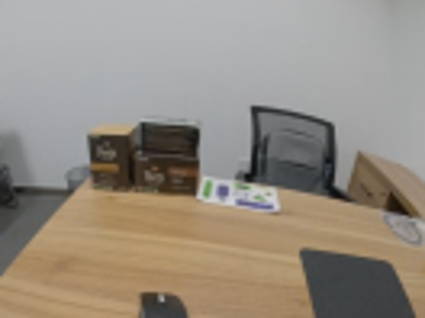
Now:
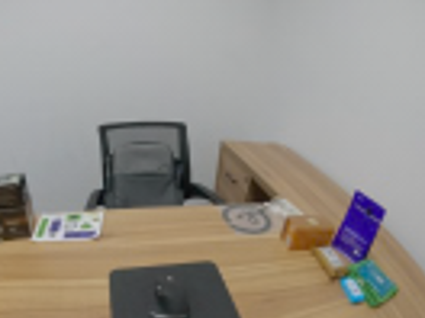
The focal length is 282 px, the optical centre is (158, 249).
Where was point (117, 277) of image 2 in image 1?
[309, 258]
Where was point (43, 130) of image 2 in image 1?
[175, 104]
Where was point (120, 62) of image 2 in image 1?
[262, 51]
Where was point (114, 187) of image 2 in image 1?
[266, 171]
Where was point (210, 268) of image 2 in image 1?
[388, 268]
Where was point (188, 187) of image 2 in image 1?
[332, 189]
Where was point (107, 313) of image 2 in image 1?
[306, 296]
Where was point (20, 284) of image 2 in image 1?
[190, 244]
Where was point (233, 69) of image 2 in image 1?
[366, 82]
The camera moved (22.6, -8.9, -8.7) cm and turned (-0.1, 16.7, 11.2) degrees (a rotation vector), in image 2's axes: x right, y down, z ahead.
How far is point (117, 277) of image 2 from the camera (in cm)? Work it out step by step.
Same point in image 1: (309, 258)
Lens distortion: too large to triangulate
Depth ≈ 63.2 cm
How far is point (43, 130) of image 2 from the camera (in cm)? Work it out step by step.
Same point in image 1: (175, 104)
Lens distortion: too large to triangulate
Depth ≈ 164.2 cm
